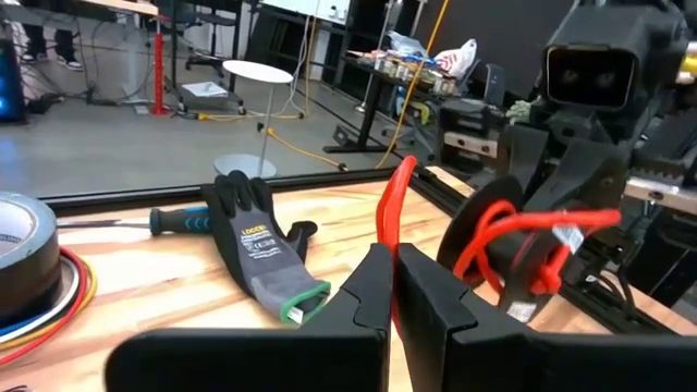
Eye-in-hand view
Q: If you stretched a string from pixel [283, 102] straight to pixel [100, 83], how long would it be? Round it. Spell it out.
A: One hundred seventy-nine centimetres
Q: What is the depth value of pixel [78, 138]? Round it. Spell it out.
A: Two hundred twenty-two centimetres
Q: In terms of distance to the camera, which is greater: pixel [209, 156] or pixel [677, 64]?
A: Pixel [209, 156]
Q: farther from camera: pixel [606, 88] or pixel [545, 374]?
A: Pixel [606, 88]
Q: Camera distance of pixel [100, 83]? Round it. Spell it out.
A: Two hundred ninety centimetres
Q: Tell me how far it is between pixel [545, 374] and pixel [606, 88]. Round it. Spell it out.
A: Twenty-two centimetres
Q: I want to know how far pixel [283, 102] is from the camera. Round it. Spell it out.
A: Four hundred thirteen centimetres
